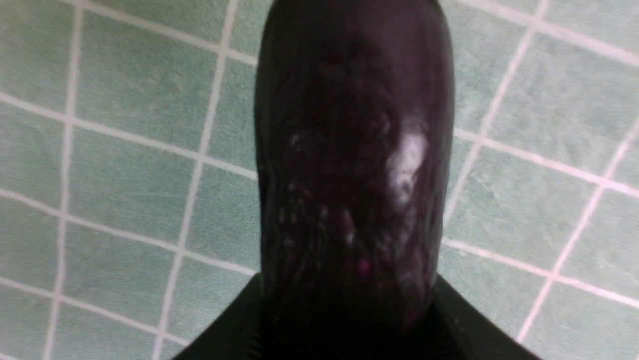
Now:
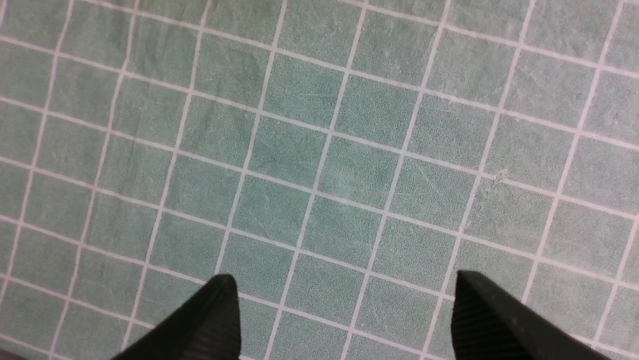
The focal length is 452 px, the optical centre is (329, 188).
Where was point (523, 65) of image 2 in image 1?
[481, 172]
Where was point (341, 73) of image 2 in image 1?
[191, 161]
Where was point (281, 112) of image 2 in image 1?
[100, 218]
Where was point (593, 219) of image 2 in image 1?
out of view
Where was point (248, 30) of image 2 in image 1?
[32, 87]
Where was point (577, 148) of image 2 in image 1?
[552, 299]
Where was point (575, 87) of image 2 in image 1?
[561, 211]
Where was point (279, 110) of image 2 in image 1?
[95, 215]
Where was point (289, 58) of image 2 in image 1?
[103, 135]
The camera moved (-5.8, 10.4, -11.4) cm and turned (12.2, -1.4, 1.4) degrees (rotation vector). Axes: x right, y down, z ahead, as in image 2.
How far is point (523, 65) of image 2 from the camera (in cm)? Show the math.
In image 1: (481, 172)
Lens distortion: small
Without the rotation = (481, 172) rotated by (-12.2, 1.4, -1.4) degrees = (496, 265)
Disparity in y = 265 - 65 = 200 px
Pixels from centre = 265 - 188 = 77 px
Depth = (focal length × move down - pixels from centre × move ahead) / disparity = (452 × 10.4 - 77 × (-11.4)) / 200 = (4700.8 - (-877.8)) / 200 = 5578.6 / 200 = 27.9 cm
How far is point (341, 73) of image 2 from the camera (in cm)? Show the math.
In image 1: (191, 161)
Lens distortion: small
Without the rotation = (191, 161) rotated by (-12.2, 1.4, -1.4) degrees = (202, 261)
Disparity in y = 261 - 73 = 188 px
Pixels from centre = 261 - 188 = 73 px
Depth = (focal length × move down - pixels from centre × move ahead) / disparity = (452 × 10.4 - 73 × (-11.4)) / 188 = (4700.8 - (-832.2)) / 188 = 5533 / 188 = 29.4 cm
